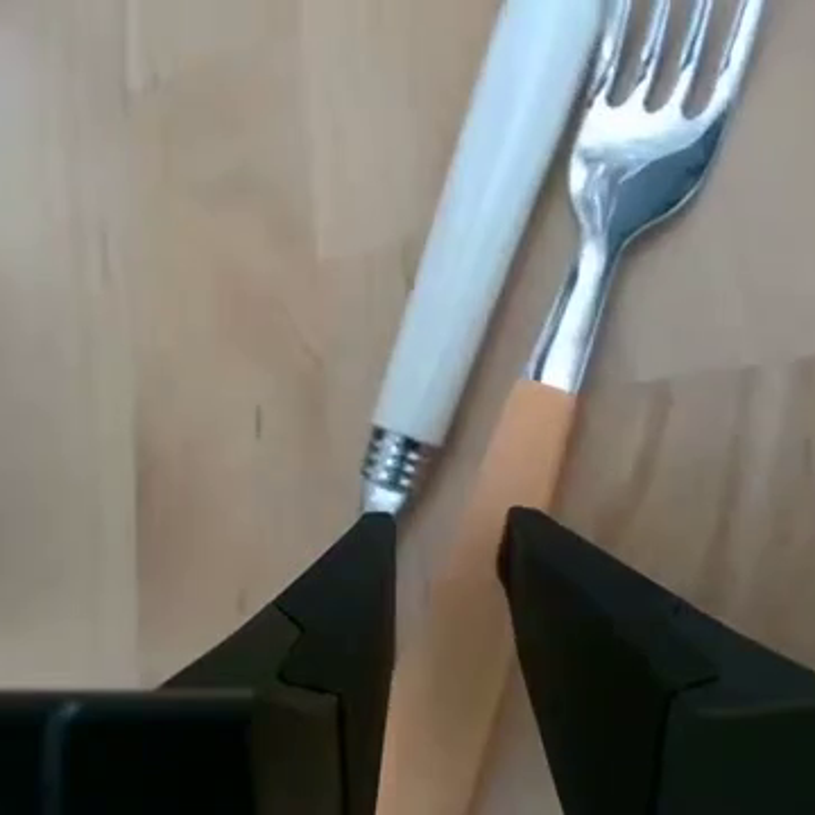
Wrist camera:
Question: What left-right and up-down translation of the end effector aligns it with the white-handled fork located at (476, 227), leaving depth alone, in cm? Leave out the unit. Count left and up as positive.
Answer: (-0.3, 4.2)

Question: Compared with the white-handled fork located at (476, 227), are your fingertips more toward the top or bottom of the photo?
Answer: bottom

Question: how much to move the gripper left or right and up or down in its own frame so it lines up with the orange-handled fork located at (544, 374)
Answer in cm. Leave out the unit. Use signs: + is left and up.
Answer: (-1.3, 2.1)

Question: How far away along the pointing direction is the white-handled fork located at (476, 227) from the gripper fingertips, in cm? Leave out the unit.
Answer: 2.1

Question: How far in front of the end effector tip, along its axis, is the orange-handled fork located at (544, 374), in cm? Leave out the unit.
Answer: 1.2

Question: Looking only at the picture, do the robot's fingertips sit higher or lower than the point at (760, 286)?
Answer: lower

